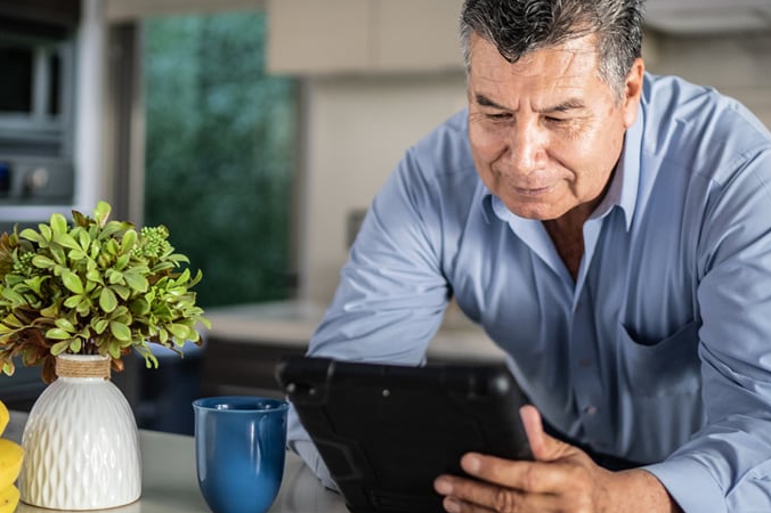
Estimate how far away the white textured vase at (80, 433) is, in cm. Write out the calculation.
Edge pixels: (80, 355), (80, 511)
True size ≈ 16.3 cm
Size in pixels = 511 − 355 = 156 px
Focal length ≈ 1210 px
Depth = focal length × true size ÷ size in pixels = 1210 × 16.3 ÷ 156 = 126.4 cm
